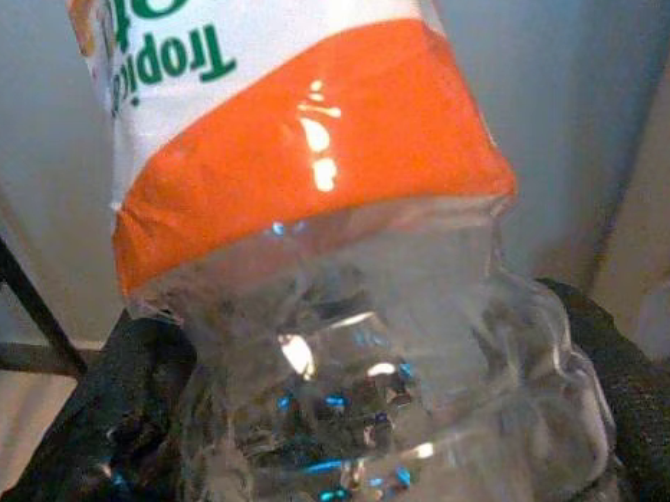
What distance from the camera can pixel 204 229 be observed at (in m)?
0.06

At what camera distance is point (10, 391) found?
921 mm

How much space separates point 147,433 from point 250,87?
0.04m

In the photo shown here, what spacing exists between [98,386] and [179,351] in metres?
0.01

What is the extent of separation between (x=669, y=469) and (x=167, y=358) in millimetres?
56

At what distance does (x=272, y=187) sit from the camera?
58mm

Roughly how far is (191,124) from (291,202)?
0.58 inches

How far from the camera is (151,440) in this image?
6.4 centimetres

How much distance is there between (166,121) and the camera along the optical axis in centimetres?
6.3

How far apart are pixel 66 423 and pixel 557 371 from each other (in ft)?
0.18

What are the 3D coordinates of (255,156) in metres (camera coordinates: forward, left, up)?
(0.059, 0.008, 0.010)

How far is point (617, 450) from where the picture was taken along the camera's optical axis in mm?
65

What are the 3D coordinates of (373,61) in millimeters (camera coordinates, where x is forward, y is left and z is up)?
(61, -4, 20)

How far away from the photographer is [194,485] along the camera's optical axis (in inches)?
2.72

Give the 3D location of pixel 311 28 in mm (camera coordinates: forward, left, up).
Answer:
(60, 2, 23)

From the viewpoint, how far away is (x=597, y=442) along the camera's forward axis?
64mm

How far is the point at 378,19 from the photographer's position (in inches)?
2.42
